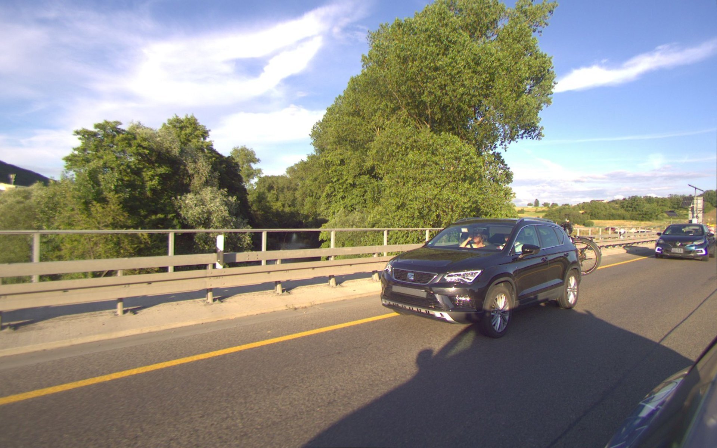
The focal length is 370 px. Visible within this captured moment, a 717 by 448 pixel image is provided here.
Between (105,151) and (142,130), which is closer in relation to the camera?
(105,151)

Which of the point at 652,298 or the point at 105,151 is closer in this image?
the point at 652,298

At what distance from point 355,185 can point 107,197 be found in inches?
1613

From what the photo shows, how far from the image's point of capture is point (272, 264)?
687cm

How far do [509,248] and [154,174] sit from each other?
43318mm

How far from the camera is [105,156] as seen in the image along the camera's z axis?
122 feet

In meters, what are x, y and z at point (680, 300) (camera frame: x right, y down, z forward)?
(6.35, 1.51, 7.19)

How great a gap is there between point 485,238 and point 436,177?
72.0ft

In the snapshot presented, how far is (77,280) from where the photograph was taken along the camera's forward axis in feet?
16.4

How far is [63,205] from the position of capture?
36.1 m

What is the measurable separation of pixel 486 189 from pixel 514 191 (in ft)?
30.0

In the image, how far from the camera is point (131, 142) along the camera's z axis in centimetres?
3791

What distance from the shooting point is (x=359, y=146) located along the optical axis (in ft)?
182

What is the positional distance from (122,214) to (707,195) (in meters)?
68.3

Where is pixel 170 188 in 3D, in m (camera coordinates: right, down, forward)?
(-22.11, -3.61, 44.81)

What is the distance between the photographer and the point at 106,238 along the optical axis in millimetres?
33021

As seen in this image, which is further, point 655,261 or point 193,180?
point 193,180

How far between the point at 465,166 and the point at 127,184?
109ft

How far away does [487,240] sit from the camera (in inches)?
272

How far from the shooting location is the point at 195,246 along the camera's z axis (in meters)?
42.8

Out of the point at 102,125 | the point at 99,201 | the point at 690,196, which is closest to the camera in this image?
the point at 99,201

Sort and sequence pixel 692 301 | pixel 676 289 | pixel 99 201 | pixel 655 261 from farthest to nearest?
1. pixel 99 201
2. pixel 655 261
3. pixel 676 289
4. pixel 692 301

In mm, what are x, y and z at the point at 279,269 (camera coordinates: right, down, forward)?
(-1398, 913, 7038)
